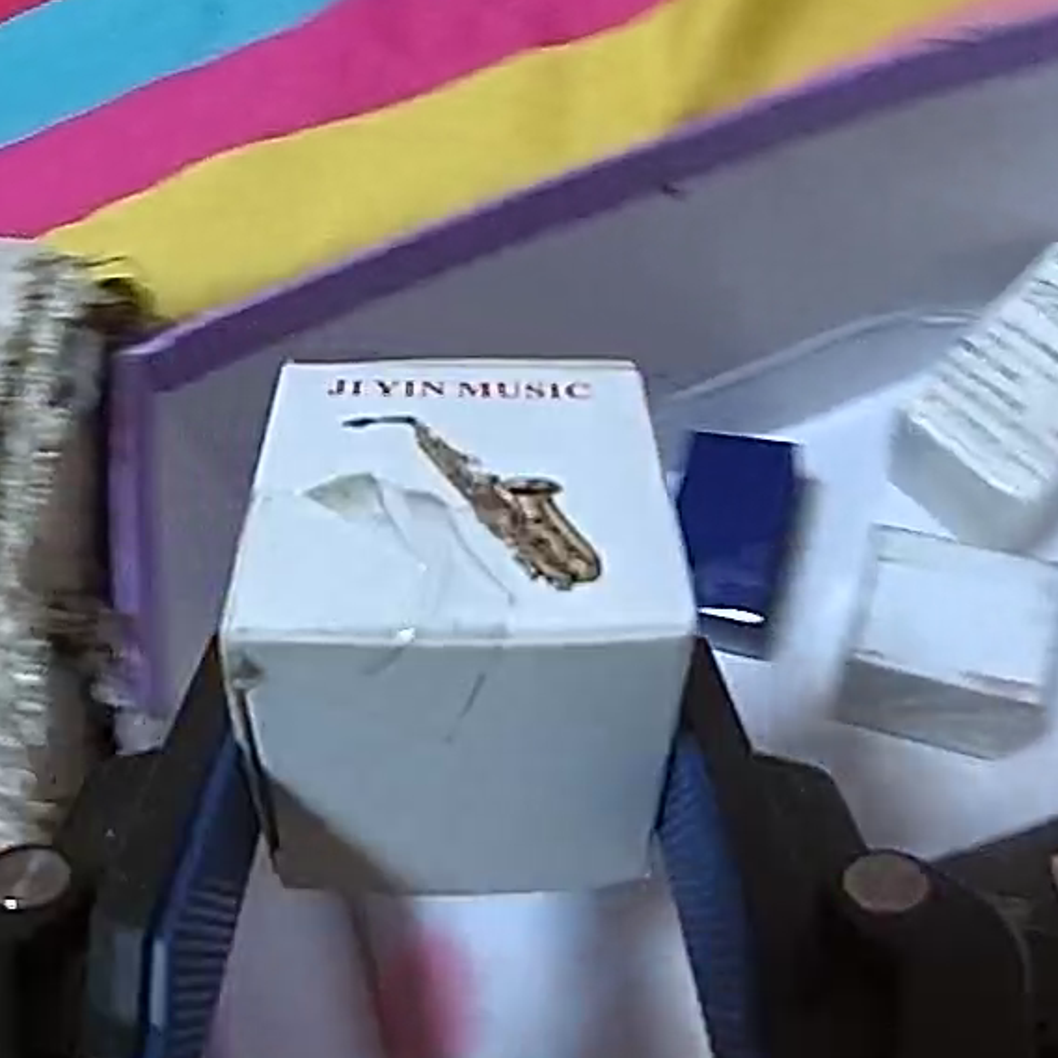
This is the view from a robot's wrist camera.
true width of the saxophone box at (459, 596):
4.1 cm.
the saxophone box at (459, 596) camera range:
9.8 cm.
